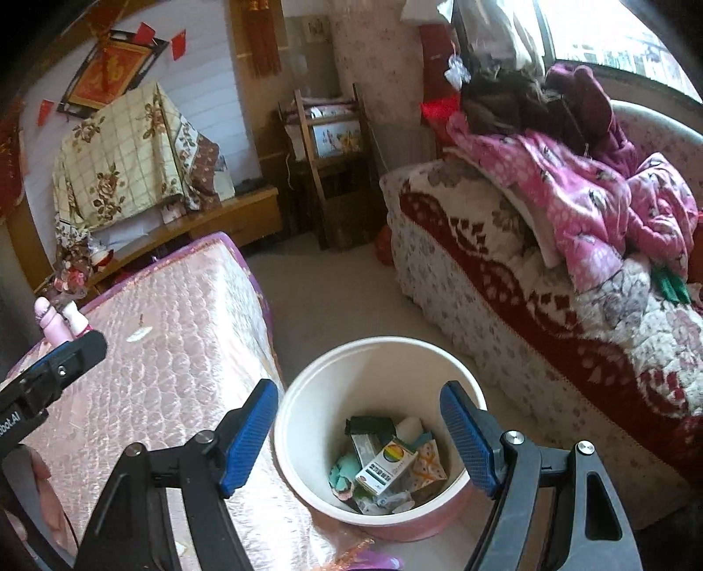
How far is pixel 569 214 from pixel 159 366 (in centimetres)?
67.7

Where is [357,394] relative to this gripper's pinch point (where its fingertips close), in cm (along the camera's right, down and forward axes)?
(0.2, 11.2, 32.5)

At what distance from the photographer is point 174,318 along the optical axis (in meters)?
0.396

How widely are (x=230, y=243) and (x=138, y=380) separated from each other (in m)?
0.541

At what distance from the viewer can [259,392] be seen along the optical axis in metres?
0.103

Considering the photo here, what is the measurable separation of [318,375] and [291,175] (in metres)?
1.509

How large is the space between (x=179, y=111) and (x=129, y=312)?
147.9 centimetres

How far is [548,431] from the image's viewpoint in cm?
47.9

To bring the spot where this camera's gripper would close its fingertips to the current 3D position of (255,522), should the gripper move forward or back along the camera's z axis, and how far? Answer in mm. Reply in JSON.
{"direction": "forward", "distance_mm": 23}

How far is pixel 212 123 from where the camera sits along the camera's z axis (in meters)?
1.209

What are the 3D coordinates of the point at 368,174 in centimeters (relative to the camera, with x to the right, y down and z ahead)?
(7.0, -76.1, 139.2)

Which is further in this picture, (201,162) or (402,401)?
(201,162)

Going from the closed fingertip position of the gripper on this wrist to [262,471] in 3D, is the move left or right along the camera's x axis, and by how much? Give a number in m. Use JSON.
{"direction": "left", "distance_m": 0.087}

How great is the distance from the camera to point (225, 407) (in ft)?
0.804

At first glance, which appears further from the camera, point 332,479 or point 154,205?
point 154,205

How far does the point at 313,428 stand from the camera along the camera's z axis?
15.83 inches

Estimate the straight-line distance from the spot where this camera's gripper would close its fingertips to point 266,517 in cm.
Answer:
15.4

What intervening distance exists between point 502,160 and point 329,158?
41.65 inches

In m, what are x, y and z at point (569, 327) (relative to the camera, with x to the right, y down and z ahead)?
(0.353, 0.029, 0.344)

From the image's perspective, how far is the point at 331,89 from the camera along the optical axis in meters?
1.343

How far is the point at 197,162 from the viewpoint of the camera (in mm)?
1166

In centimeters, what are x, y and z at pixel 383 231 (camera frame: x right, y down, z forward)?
(13.4, -38.0, 128.1)

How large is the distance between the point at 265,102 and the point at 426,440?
191.0cm

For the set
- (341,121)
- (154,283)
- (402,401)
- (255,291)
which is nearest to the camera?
(402,401)

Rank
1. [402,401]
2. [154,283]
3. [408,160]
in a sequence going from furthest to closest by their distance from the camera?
1. [408,160]
2. [154,283]
3. [402,401]

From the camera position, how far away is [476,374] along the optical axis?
71.0cm

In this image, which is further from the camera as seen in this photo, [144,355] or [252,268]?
[252,268]
